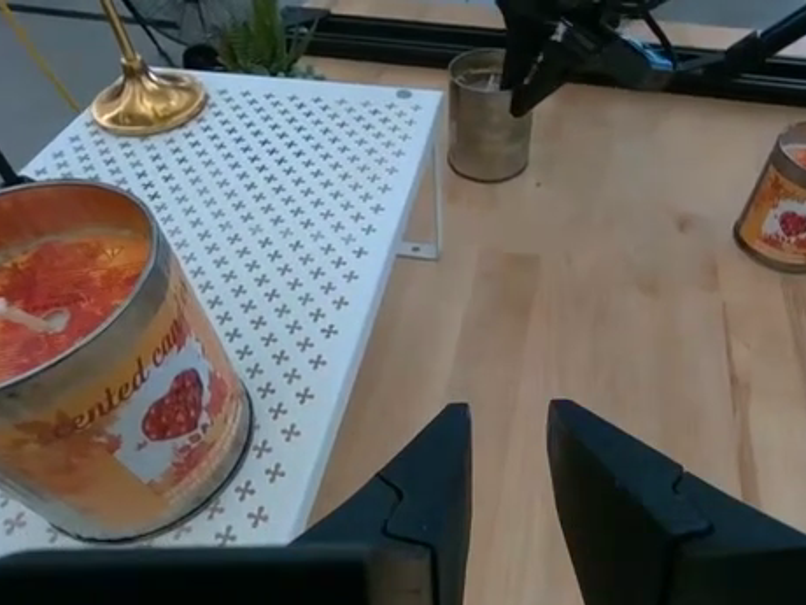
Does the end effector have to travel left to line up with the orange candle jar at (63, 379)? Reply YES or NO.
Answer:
YES
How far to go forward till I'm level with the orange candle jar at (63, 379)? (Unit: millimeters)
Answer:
Looks like 17 mm.
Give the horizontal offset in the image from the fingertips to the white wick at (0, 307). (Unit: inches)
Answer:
Probably 5.4 in left.
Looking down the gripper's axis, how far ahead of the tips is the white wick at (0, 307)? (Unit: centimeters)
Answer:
That'd be 5.2 cm.
